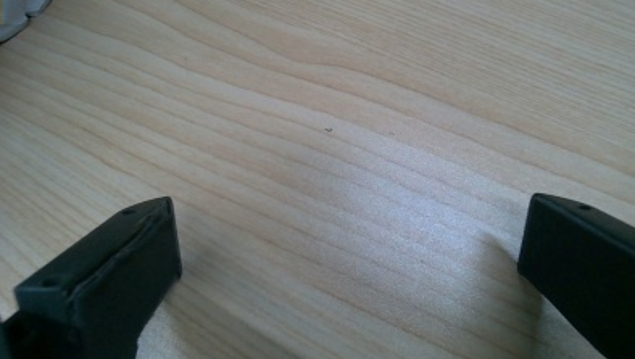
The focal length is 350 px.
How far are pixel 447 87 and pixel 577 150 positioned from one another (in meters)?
0.047

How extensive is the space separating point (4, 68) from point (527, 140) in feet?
0.625

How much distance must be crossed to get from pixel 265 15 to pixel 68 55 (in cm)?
7.7

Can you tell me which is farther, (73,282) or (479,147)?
(479,147)

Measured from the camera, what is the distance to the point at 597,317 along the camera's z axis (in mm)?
65

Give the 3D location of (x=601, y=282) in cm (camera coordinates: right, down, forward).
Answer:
(5.2, 1.9, 6.4)

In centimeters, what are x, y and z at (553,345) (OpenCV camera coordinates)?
(6.0, 4.2, 8.8)

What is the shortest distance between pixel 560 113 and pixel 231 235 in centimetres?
11.7

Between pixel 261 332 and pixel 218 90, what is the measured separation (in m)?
0.082

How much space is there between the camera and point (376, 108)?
0.399 feet

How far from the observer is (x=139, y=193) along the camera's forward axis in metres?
0.108

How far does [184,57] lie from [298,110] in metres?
0.051

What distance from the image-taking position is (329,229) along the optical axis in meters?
0.102

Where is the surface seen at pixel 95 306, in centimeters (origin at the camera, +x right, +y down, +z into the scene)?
(-3.4, 2.0, 5.4)

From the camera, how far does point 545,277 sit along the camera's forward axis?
0.077 m

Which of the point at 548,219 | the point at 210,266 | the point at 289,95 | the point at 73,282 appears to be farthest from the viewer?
the point at 289,95

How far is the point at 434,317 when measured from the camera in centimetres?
9.1

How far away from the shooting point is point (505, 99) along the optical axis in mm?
123

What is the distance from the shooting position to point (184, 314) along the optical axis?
3.62 inches

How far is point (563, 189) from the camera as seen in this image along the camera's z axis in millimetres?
108

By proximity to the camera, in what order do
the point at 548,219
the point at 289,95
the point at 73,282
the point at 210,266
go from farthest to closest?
the point at 289,95, the point at 210,266, the point at 548,219, the point at 73,282

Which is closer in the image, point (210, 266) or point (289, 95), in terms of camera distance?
point (210, 266)

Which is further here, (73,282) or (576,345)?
(576,345)
